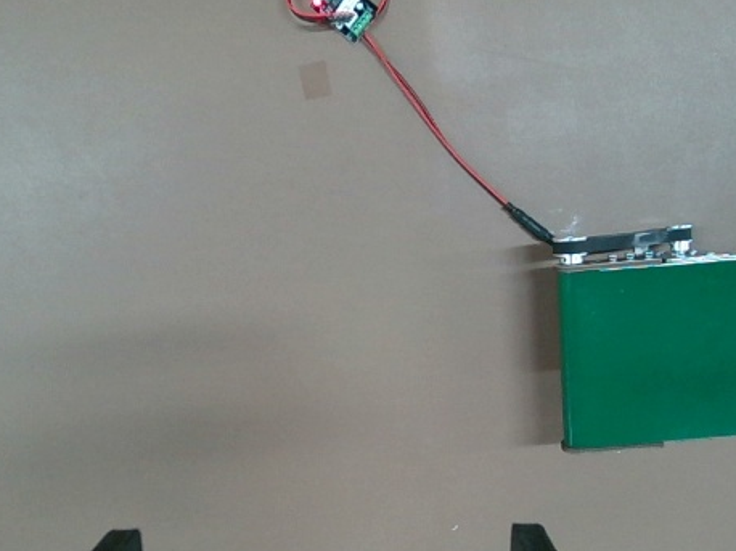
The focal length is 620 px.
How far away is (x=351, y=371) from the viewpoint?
1.899 feet

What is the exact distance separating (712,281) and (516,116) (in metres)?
0.211

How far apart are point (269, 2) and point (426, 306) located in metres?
0.297

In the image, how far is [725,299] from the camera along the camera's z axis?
19.35 inches

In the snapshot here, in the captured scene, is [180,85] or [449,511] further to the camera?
[449,511]

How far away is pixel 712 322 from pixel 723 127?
0.581 feet

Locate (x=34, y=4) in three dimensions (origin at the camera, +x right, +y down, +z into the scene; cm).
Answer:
(-28.9, -23.5, 54.7)

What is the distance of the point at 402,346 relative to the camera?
0.575 m

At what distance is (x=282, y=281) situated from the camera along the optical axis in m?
0.571

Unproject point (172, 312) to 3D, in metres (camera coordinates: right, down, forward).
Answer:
(-0.181, 0.034, 0.576)

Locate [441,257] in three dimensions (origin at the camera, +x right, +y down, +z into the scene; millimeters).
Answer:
(66, -16, 564)

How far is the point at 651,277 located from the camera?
49.2 centimetres

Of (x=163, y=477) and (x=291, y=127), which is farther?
(x=163, y=477)

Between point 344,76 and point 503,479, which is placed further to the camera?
point 503,479

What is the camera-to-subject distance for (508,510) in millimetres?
590

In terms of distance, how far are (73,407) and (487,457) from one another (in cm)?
40.0

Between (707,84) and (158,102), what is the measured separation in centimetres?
47.8

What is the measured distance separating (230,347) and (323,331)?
89mm

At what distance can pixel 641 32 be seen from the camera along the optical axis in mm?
538

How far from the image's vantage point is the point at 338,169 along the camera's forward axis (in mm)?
558

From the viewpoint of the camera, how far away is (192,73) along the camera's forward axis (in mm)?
551
